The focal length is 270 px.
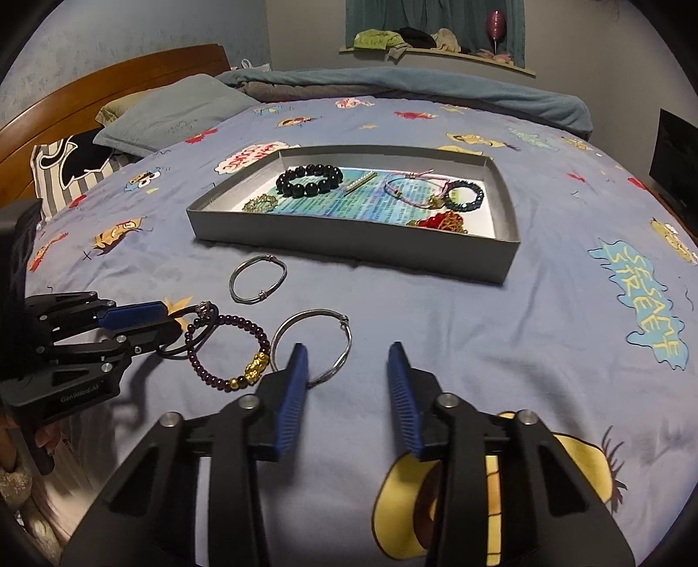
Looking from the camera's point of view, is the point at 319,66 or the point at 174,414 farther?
the point at 319,66

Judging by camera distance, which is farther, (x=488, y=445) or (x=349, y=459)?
(x=349, y=459)

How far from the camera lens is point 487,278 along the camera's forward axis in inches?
6.46

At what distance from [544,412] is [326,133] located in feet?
1.914

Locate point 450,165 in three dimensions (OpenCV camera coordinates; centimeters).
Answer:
(12.8, -14.6, 28.8)

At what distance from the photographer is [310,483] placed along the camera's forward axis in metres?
0.094

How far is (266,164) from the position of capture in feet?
1.117

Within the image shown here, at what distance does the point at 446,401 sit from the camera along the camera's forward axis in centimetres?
7.6

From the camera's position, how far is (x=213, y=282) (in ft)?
0.648

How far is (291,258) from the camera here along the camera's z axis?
0.675 feet

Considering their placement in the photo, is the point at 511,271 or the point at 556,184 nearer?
the point at 511,271

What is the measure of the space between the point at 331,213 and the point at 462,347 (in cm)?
17.6

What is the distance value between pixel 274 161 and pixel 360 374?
33.5cm

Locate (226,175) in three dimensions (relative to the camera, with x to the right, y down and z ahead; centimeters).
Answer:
(-19.4, -17.9, 38.2)

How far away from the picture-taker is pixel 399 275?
0.177 meters

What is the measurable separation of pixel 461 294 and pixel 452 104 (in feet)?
3.585

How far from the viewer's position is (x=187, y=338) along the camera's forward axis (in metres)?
0.160

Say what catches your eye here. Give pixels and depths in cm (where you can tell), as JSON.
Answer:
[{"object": "thin silver hoop", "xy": [312, 344]}, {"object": "pink cord bracelet", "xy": [408, 188]}, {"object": "small silver bar", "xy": [360, 182], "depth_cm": 29.6}, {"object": "dark braided bracelet", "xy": [465, 196]}]
